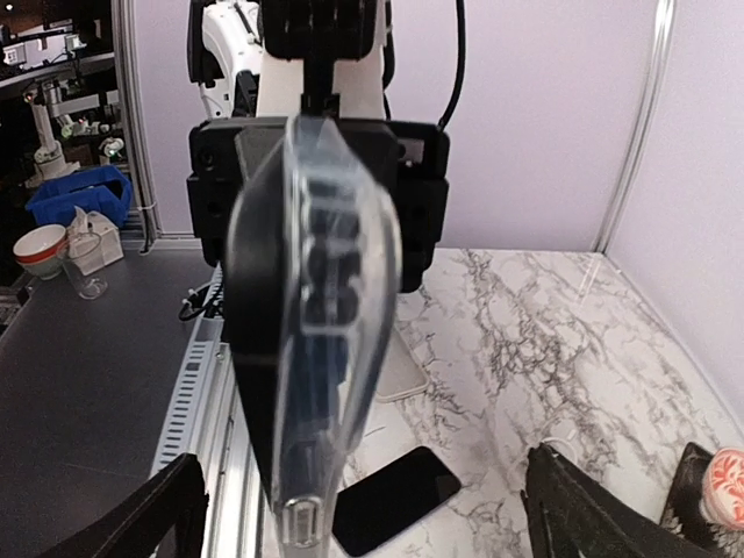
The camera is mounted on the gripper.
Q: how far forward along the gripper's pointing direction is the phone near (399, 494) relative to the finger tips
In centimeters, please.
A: About 17.1 cm.
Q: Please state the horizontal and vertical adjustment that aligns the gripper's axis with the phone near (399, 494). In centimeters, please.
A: Shift 3.7 cm to the right and 27.5 cm down.
